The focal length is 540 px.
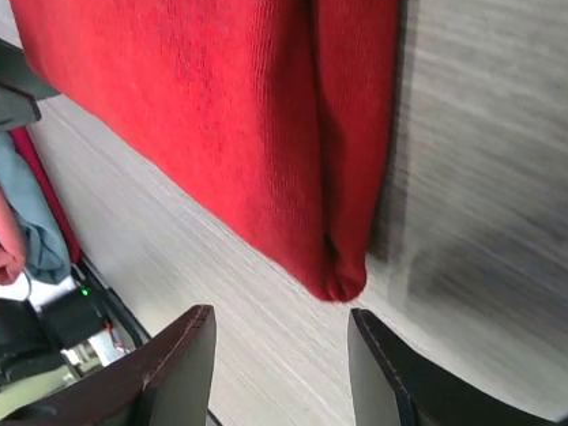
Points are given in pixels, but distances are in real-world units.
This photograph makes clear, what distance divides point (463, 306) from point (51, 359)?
21.75 inches

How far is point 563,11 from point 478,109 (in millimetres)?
24

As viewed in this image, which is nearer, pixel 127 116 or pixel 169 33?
pixel 169 33

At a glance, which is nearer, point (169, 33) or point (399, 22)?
point (399, 22)

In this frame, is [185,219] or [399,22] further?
[185,219]

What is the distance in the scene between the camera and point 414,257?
13.9cm

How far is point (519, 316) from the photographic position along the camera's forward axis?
0.388ft

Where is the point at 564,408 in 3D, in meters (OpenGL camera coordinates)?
(0.065, -0.045, -0.119)

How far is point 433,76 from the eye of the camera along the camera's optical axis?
0.11 metres

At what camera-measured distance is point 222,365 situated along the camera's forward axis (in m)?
0.35

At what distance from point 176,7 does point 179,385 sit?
86mm

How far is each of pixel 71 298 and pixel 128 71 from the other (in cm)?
50.2

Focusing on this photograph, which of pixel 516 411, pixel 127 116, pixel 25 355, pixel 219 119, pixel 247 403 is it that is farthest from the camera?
pixel 25 355

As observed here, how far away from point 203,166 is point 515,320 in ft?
0.30

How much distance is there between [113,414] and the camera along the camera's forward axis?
6.8 centimetres

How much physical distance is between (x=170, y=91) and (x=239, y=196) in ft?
0.12

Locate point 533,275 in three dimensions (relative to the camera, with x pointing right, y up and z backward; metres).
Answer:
(0.052, -0.013, -0.110)

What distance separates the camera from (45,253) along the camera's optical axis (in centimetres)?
59.9

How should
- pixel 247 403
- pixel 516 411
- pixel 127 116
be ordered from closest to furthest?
1. pixel 516 411
2. pixel 127 116
3. pixel 247 403

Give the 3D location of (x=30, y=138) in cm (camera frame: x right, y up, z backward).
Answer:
(-25.2, 7.4, -53.6)

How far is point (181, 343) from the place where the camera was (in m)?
0.11

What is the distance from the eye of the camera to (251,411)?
0.35 metres

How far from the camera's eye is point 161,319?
17.61 inches
